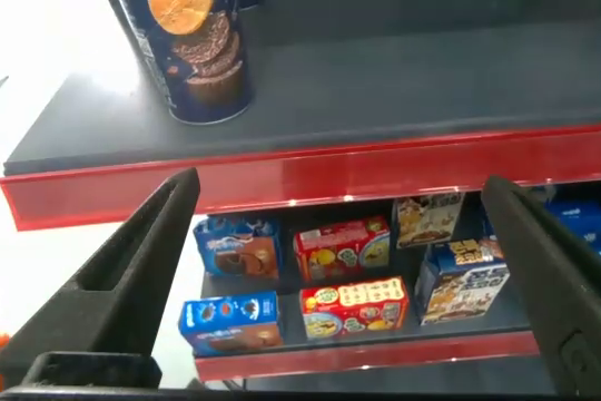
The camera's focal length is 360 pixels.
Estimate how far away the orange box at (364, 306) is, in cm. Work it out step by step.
Actual size ≈ 14.6 cm
Edge pixels: (303, 315), (408, 301)
Apparent size = √((408 - 303)² + (315 - 301)²) = 106 px
Distance = focal length × actual size / apparent size = 360 × 14.6 / 106 = 49.6 cm
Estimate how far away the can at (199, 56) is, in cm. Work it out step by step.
Actual size ≈ 6.0 cm
Edge pixels: (148, 64), (244, 49)
Apparent size = √((244 - 148)² + (64 - 49)²) = 97 px
Distance = focal length × actual size / apparent size = 360 × 6.0 / 97 = 22.3 cm
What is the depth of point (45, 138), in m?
0.25
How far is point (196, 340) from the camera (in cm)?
49.8
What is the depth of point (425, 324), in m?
0.54
